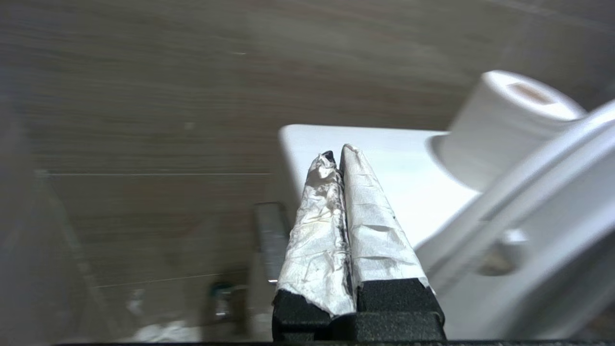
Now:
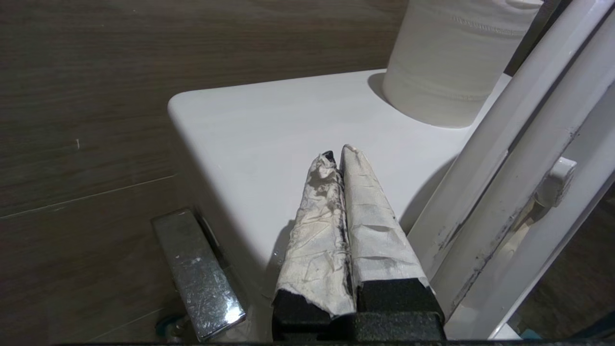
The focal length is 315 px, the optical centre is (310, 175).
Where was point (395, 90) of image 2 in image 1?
[448, 153]
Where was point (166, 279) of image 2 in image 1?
[229, 252]
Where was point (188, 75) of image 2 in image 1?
[293, 105]
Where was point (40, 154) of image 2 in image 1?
[184, 139]
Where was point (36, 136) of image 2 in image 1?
[186, 128]
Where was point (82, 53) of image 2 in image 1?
[231, 81]
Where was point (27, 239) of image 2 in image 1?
[155, 193]
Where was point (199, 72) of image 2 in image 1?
[301, 105]
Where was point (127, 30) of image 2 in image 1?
[263, 70]
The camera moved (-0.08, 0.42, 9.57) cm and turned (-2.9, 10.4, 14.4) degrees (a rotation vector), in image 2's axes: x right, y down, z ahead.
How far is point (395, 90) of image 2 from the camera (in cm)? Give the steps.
In image 1: (448, 153)
Lens distortion: small
Corrected for the turn = (448, 153) rotated by (2.9, -10.4, -14.4) degrees = (374, 114)
Shift in y = 114 - 90 = 24 px
Pixels from centre = 114 - 175 = -61 px
Depth = (focal length * move down - pixels from centre * move ahead) / shift = (315 * 0.42 - (-61) * 9.57) / 24 = (132.3 - (-583.77)) / 24 = 716.07 / 24 = 29.8 cm
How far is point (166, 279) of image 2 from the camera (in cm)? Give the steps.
In image 1: (229, 252)
Lens distortion: small
Corrected for the turn = (229, 252) rotated by (2.9, -10.4, -14.4) degrees = (188, 265)
Shift in x = 188 - 166 = 22 px
Pixels from centre = 188 - 310 = -122 px
Depth = (focal length * move right - pixels from centre * move ahead) / shift = (315 * (-0.08) - (-122) * 9.57) / 22 = (-25.2 - (-1167.54)) / 22 = 1142.34 / 22 = 51.9 cm
